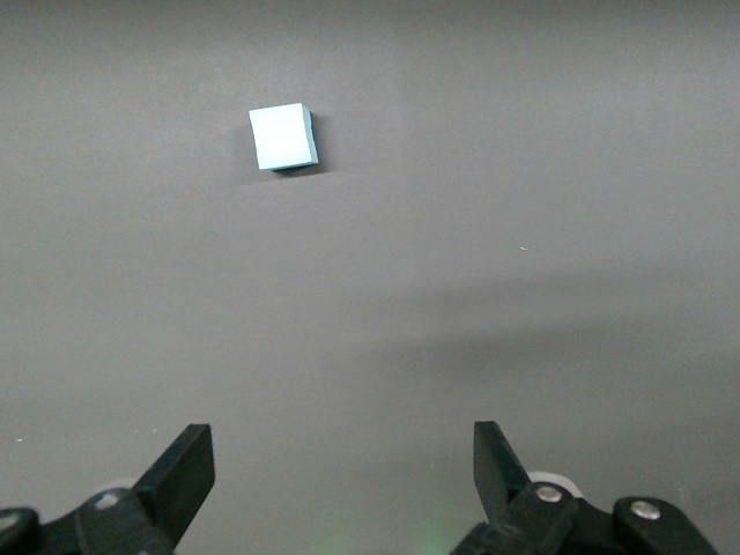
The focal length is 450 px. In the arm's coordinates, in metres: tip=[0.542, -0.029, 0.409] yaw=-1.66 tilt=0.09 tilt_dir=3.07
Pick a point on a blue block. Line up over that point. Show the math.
Blue block: pixel (283, 133)
Where the gripper would land: (364, 273)
Gap right in the picture ≈ -0.083 m
Gap up in the picture ≈ 0.163 m
Picture right, in the arm's axes = (cos(yaw), sin(yaw)) = (cos(-1.66), sin(-1.66)) = (-0.089, -0.996)
Picture up, in the arm's axes = (-sin(yaw), cos(yaw)) = (0.996, -0.089)
Move = gap right * picture right + gap up * picture up = -0.083 * (-0.089, -0.996) + 0.163 * (0.996, -0.089) = (0.170, 0.068) m
Target = tip + move = (0.542, -0.029) + (0.170, 0.068) = (0.712, 0.039) m
Length of the move = sqrt(0.170^2 + 0.068^2) = 0.183 m
Lined up to begin with (within 0.02 m)? 0.183 >= 0.02, so no
